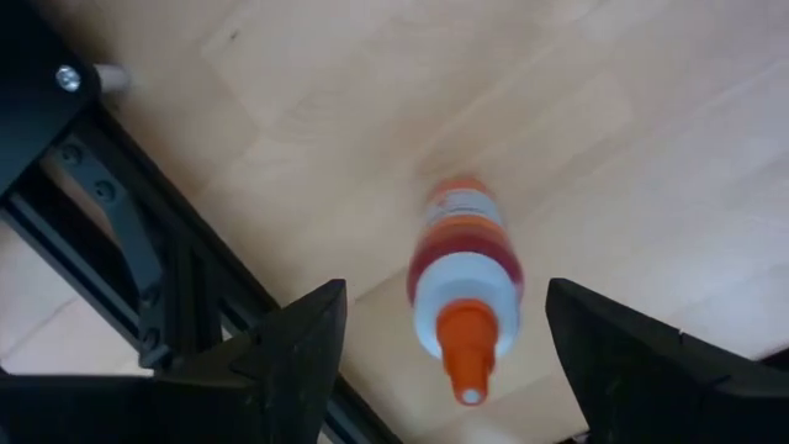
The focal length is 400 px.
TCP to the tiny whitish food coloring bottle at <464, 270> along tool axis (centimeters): 0.8
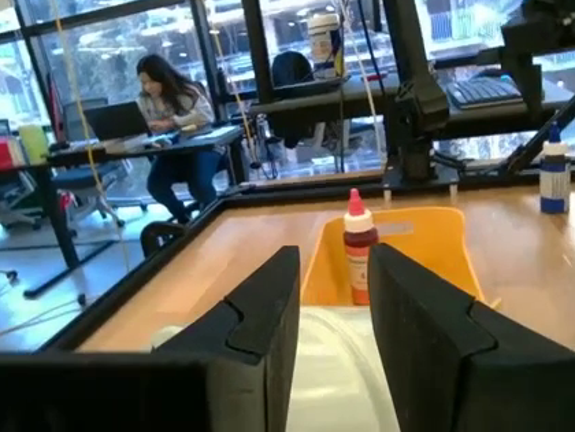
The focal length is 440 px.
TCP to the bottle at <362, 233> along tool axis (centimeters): 30.7
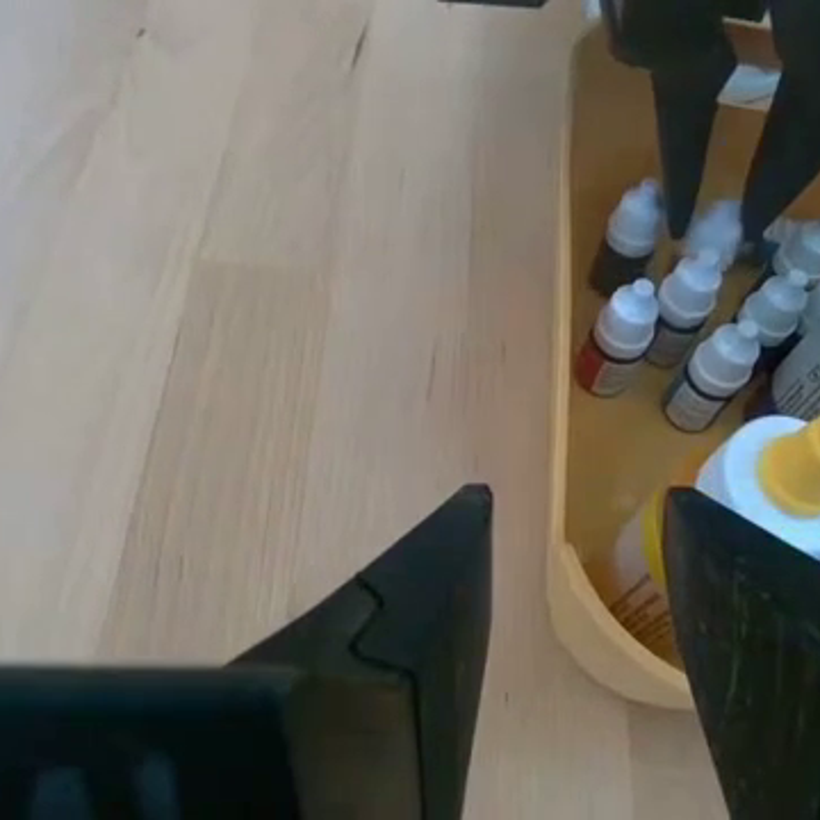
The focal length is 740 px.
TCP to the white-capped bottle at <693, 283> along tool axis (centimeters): 12.7
